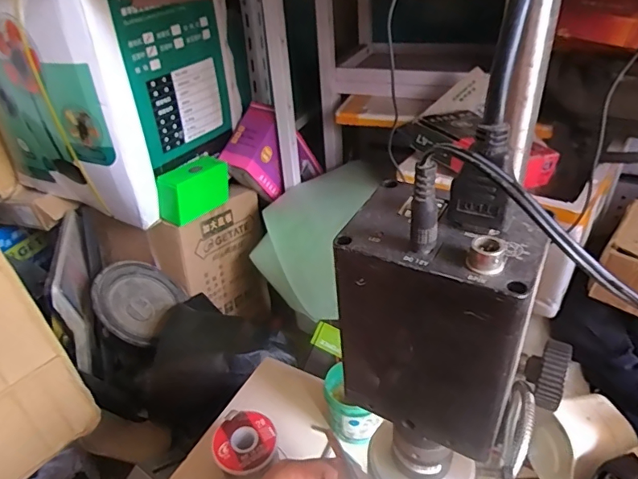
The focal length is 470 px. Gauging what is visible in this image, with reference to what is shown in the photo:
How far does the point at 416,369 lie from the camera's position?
184 millimetres

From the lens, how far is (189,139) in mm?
957

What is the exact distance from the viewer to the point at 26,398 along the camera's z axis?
0.666 meters

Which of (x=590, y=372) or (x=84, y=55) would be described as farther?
(x=590, y=372)

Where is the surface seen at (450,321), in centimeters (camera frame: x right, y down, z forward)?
(4.3, 2.7, 16.0)

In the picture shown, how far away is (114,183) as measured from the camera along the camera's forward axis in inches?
35.61

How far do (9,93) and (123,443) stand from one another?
69.4 centimetres

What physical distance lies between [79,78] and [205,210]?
360mm

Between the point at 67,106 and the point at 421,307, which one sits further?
the point at 67,106

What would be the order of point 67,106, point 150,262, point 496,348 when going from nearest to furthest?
point 496,348, point 67,106, point 150,262

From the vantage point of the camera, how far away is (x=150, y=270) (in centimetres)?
98.6

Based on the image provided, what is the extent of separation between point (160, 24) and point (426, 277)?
0.830 metres

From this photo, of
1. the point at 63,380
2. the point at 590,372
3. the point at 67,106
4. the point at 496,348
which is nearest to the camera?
the point at 496,348

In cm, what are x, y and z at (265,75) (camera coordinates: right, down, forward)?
(-13.2, -39.1, 110.1)

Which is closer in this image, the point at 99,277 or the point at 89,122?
the point at 89,122

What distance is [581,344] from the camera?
0.867 metres

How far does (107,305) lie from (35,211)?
379 mm

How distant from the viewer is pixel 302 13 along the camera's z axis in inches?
41.35

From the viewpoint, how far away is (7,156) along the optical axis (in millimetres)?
1086

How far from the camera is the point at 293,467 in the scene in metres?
0.370

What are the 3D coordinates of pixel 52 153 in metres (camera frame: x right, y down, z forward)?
(-0.554, -0.178, 0.922)

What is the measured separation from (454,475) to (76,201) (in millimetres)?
1100

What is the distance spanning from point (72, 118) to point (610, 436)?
0.883 meters
